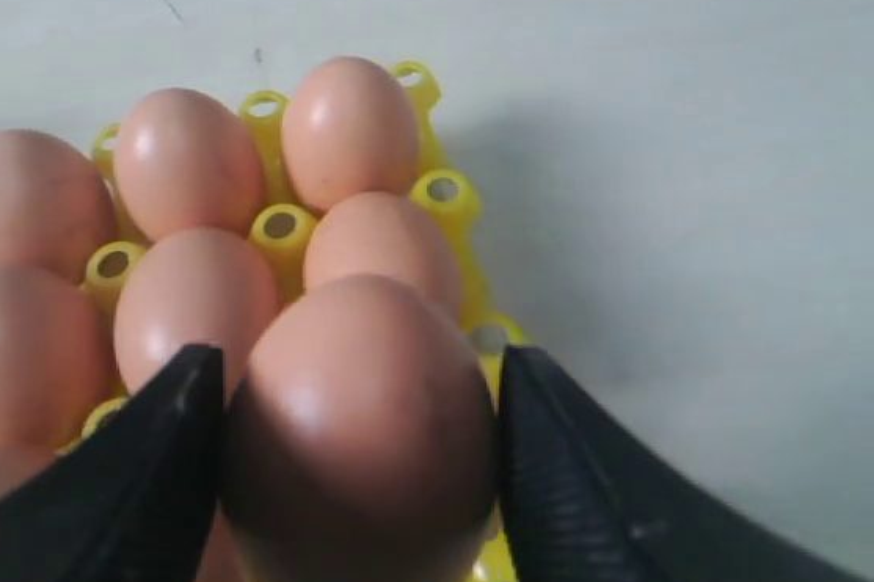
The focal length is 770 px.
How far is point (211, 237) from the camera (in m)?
0.202
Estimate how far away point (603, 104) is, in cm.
28.9
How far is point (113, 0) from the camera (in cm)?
34.9
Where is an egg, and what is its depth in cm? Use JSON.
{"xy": [360, 466], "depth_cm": 9.8}
